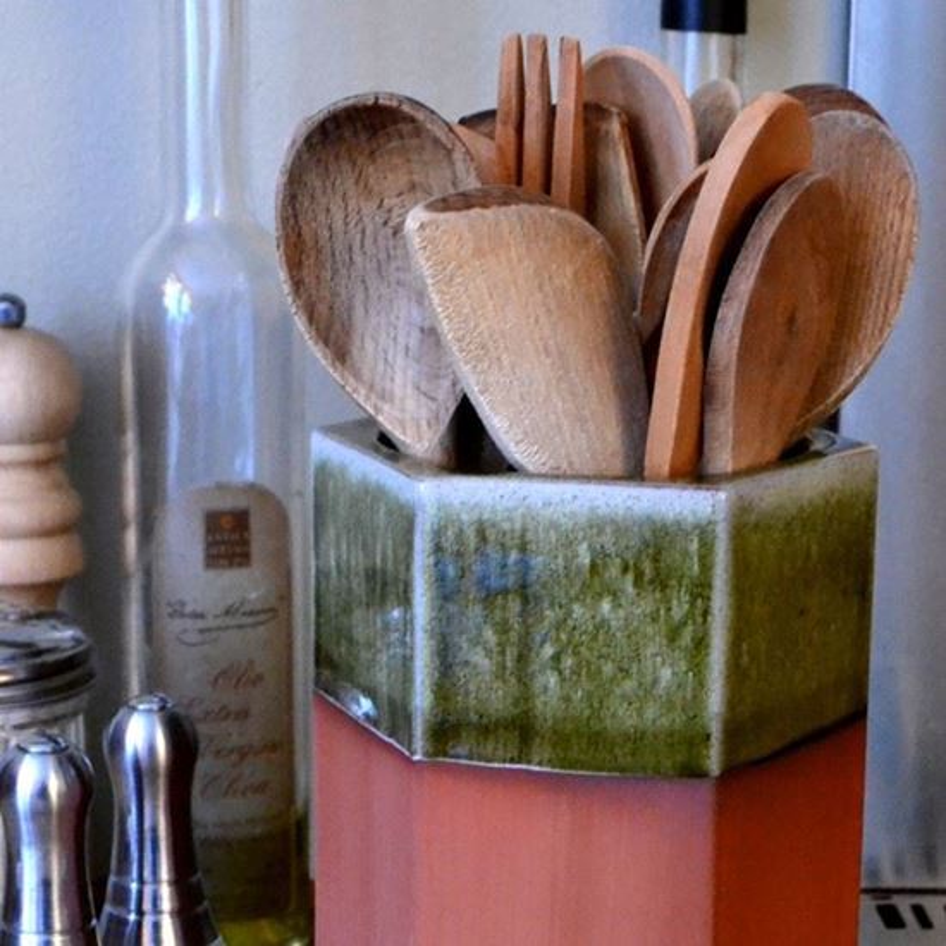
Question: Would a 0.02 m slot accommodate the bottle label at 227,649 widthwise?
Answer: no

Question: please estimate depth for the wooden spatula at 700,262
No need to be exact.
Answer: 62 cm

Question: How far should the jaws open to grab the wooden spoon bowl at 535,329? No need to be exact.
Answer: 5 cm

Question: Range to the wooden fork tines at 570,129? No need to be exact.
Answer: 69 cm

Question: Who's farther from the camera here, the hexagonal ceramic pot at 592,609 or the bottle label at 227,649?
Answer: the bottle label

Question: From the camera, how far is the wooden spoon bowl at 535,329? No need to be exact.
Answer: 63 cm

